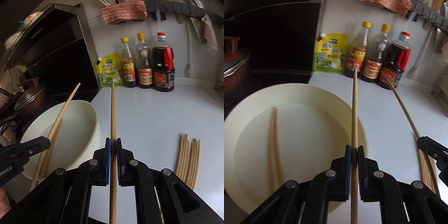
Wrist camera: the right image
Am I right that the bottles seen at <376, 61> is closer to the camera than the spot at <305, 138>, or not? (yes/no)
No
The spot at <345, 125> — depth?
From the viewpoint of this photo, the spot at <345, 125> is 0.284 metres away.
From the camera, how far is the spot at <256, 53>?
The photo places the spot at <256, 53> at a depth of 0.443 metres.
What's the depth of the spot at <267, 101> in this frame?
In this image, the depth of the spot at <267, 101> is roughly 0.292 metres.
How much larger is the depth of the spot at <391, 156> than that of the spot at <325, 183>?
How much farther the spot at <391, 156> is than the spot at <325, 183> from the camera: 0.211 metres.
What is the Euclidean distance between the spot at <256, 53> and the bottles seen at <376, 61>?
The Euclidean distance from the spot at <256, 53> to the bottles seen at <376, 61> measures 0.525 metres.
